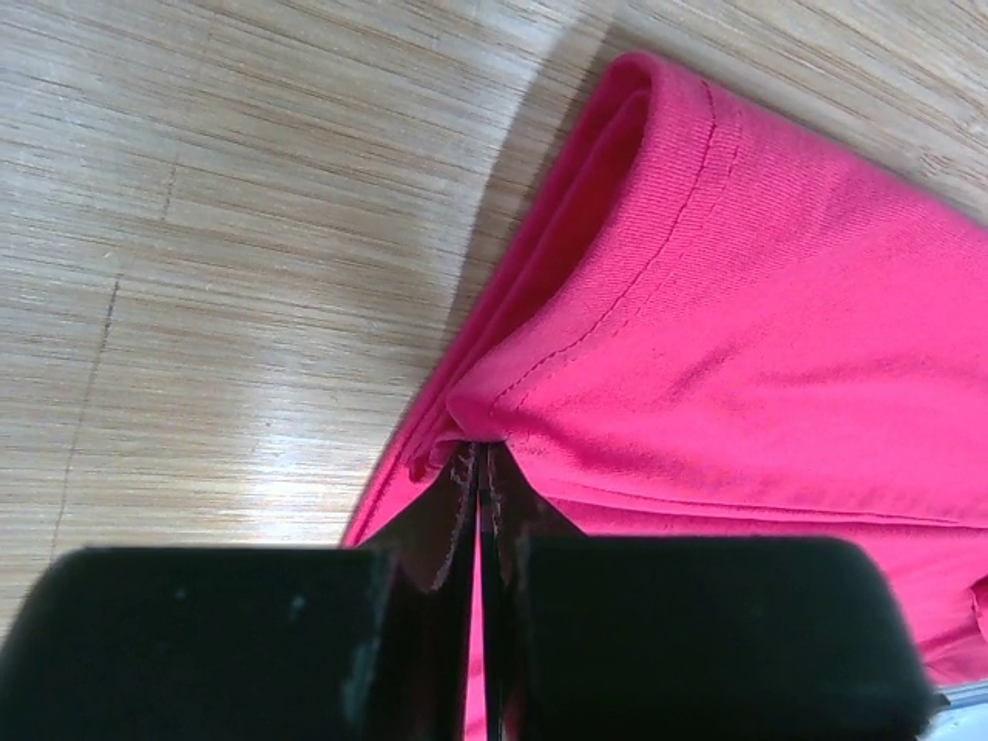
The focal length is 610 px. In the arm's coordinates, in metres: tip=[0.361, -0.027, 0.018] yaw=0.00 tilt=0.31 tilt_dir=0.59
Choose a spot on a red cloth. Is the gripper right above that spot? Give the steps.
Red cloth: pixel (726, 335)
Going straight down, the gripper lands at: (475, 429)
Error right in the image ≈ 0.067 m
Error up in the image ≈ 0.018 m
Image right, in the arm's axes = (cos(yaw), sin(yaw)) = (cos(0.00), sin(0.00)) = (1.000, 0.000)
Image up, in the arm's axes = (-sin(yaw), cos(yaw)) = (0.000, 1.000)
Move = error right * image right + error up * image up = 0.067 * (1.000, 0.000) + 0.018 * (0.000, 1.000) = (0.067, 0.018) m
Goal = tip + move = (0.361, -0.027) + (0.067, 0.018) = (0.428, -0.009) m
Length of the move = sqrt(0.067^2 + 0.018^2) = 0.069 m
Lined up (within 0.02 m)? 0.069 >= 0.02, so no
